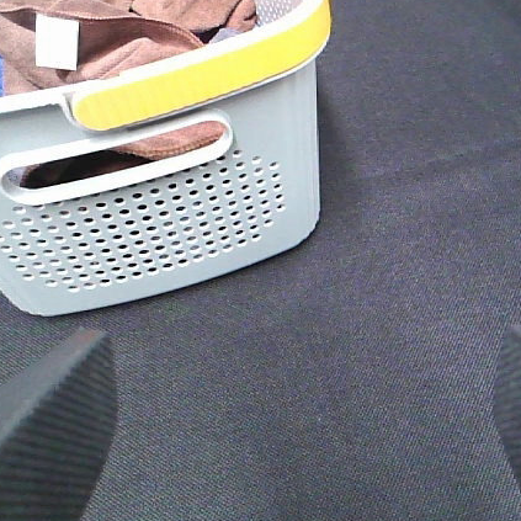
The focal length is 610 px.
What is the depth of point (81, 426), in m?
0.10
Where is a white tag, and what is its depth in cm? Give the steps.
Pixel: (57, 41)
Opposite edges: (55, 69), (58, 17)
Apparent span = √((58 - 55)² + (69 - 17)²) = 52 px
Actual span ≈ 3.4 cm
Depth = focal length × actual span / apparent span = 610 × 3.4 / 52 = 39.9 cm
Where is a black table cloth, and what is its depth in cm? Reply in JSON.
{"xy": [467, 189], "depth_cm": 47.5}
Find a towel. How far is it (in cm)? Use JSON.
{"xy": [122, 4], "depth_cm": 58.4}
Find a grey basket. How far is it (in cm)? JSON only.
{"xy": [158, 228], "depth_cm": 37.2}
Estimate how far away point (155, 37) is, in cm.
44.3
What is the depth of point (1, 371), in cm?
40.2
